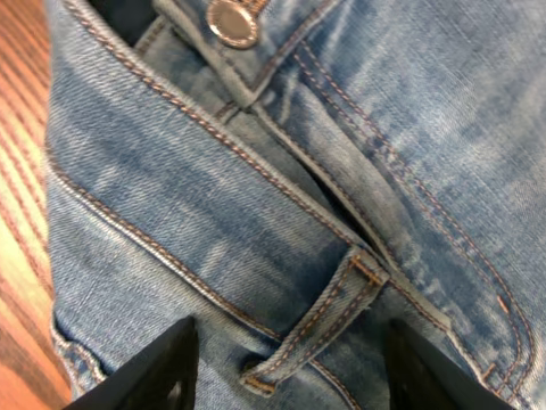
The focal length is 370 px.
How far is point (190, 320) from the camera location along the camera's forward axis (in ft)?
0.30

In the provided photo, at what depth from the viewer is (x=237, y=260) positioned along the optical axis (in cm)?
9.4

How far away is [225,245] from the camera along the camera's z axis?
93 mm

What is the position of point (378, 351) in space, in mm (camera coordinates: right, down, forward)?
(32, 44, 109)

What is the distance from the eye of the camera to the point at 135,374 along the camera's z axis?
0.217 ft

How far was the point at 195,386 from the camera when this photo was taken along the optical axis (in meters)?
0.10

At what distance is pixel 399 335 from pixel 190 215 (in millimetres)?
56

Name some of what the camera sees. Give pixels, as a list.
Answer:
- metal button (234, 19)

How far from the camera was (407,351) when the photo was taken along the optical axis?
75 millimetres

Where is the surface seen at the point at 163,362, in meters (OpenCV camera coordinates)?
(-0.021, 0.030, 0.072)

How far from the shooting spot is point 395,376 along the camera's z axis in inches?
3.35

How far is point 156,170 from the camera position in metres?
0.09
